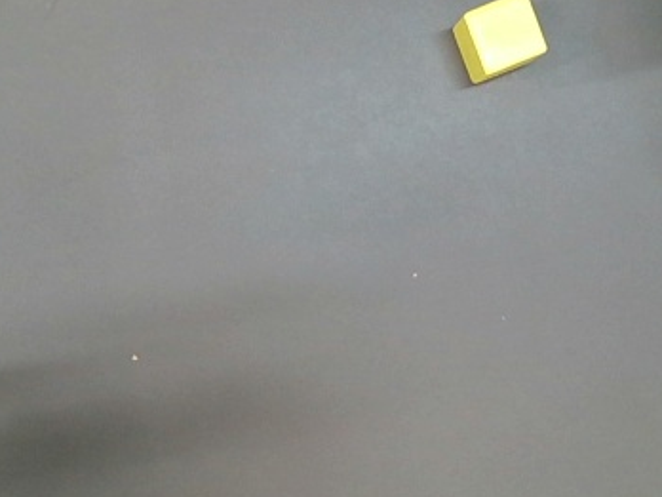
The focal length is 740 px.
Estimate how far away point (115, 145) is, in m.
0.61
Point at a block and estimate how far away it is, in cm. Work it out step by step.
Pixel: (499, 35)
Edge pixels: (458, 53), (539, 21)
Span in the image = √((539 - 458)² + (53 - 21)²) = 87 px
Actual span ≈ 6.4 cm
Distance from the camera = focal length · actual span / span in the image = 740 · 6.4 / 87 = 54.4 cm
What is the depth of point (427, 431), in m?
0.63
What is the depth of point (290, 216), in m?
0.61
